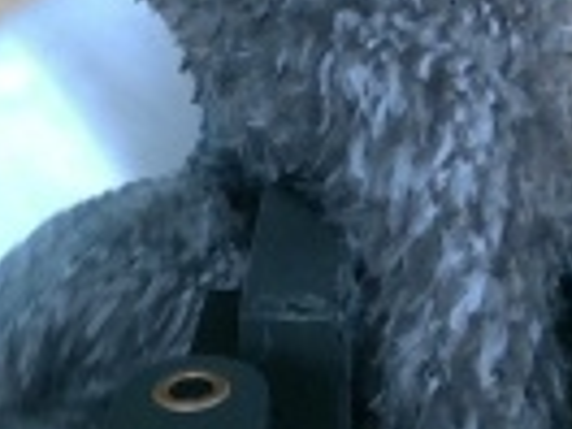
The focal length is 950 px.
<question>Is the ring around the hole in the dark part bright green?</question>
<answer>No, it's a brassy orange-brown.</answer>
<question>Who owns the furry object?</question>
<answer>The photo can't show who owns it.</answer>
<question>How far is the point at (357,32) from where the picture was taken? Report lengths in cm. No need to be exact. Spell it out.</question>
<answer>nine centimetres</answer>
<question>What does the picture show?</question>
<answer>A blurry close-up of something covered in shaggy fur, with dark gripper parts in front of it and a bright, pale area at the upper left.</answer>
